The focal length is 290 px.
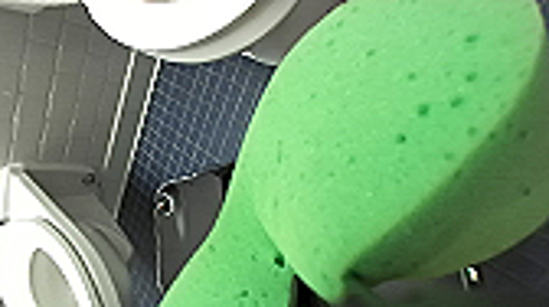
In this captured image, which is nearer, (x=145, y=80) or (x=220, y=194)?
(x=220, y=194)

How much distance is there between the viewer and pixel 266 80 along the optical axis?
0.86 meters

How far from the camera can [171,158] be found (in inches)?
43.41

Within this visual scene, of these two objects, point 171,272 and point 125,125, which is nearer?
point 171,272

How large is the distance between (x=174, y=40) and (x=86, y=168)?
0.88 meters

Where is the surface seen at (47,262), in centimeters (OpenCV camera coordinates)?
(-65.3, 31.9, 84.3)

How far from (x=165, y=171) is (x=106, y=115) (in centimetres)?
29.7

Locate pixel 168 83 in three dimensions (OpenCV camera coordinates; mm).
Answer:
(-373, -276, 1080)

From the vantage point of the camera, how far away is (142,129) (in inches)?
46.55

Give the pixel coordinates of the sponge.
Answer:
[393,138]

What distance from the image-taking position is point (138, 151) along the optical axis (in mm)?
1199

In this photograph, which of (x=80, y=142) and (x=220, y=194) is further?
(x=80, y=142)

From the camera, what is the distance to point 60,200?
3.385 ft

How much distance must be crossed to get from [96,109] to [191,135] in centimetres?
35.2

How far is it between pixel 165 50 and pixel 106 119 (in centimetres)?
72.6

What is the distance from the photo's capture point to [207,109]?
991 mm

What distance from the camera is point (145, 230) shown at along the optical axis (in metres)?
1.23

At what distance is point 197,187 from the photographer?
26.33 inches
